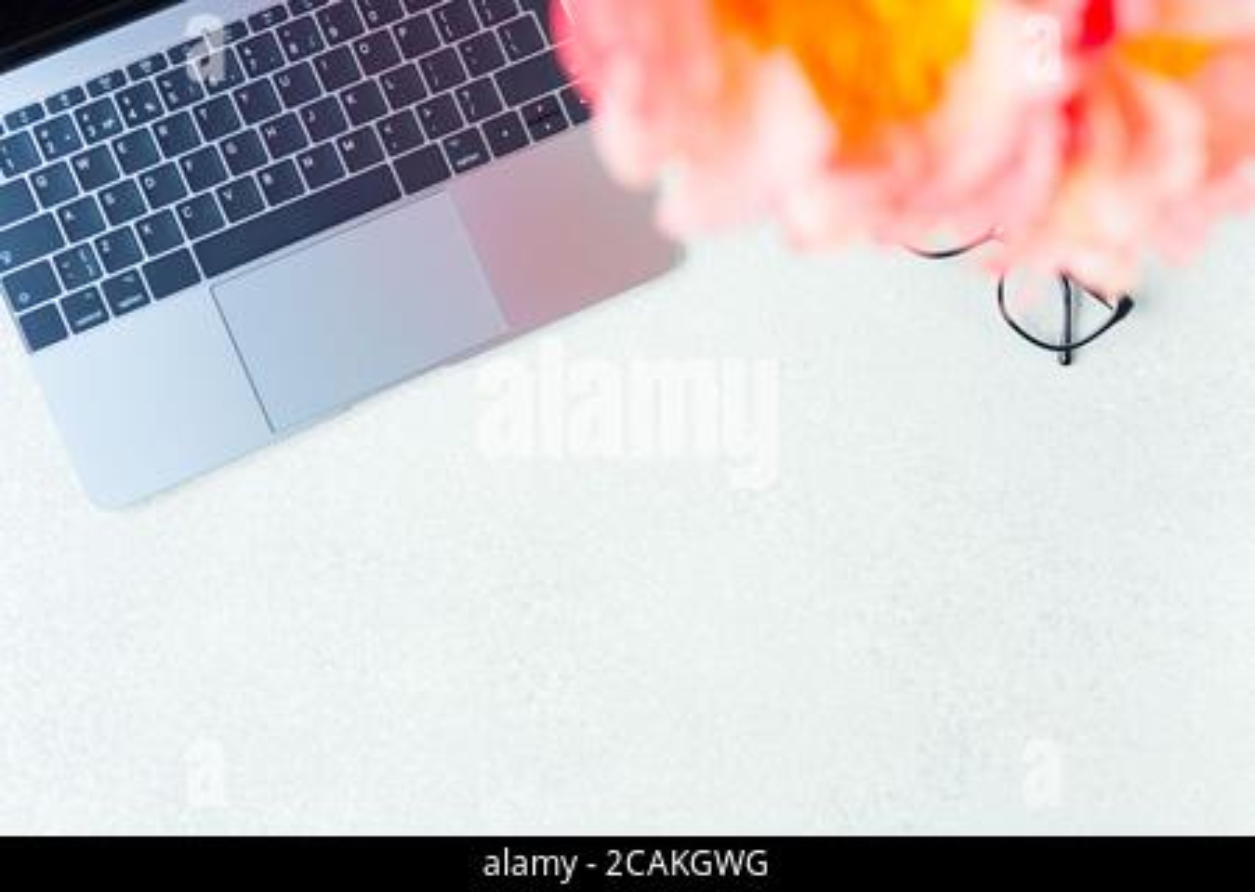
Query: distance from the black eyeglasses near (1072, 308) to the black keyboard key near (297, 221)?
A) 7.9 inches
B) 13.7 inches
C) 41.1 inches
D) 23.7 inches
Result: B) 13.7 inches
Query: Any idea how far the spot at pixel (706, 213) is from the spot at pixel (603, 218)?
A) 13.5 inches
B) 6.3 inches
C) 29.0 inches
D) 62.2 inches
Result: A) 13.5 inches
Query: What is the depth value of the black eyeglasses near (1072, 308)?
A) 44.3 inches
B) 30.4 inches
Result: A) 44.3 inches
